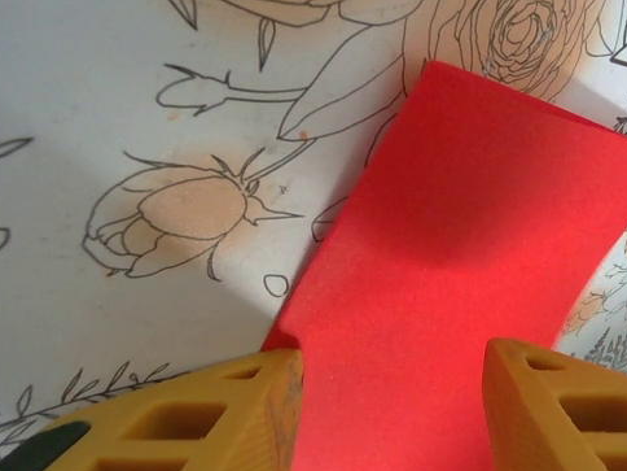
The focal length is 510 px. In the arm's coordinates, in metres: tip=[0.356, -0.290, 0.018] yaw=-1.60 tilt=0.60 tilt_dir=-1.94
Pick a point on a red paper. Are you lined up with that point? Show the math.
Red paper: pixel (492, 200)
Going straight down, the gripper lands at: (366, 334)
Error right in the image ≈ 0.028 m
Error up in the image ≈ 0.022 m
Image right, in the arm's axes = (cos(yaw), sin(yaw)) = (cos(-1.60), sin(-1.60)) = (-0.029, -1.000)
Image up, in the arm's axes = (-sin(yaw), cos(yaw)) = (1.000, -0.029)
Move = error right * image right + error up * image up = 0.028 * (-0.029, -1.000) + 0.022 * (1.000, -0.029) = (0.021, -0.029) m
Target = tip + move = (0.356, -0.290) + (0.021, -0.029) = (0.377, -0.319) m
Distance to move = sqrt(0.021^2 + (-0.029)^2) = 0.036 m
Lined up (within 0.02 m)? 0.036 >= 0.02, so no
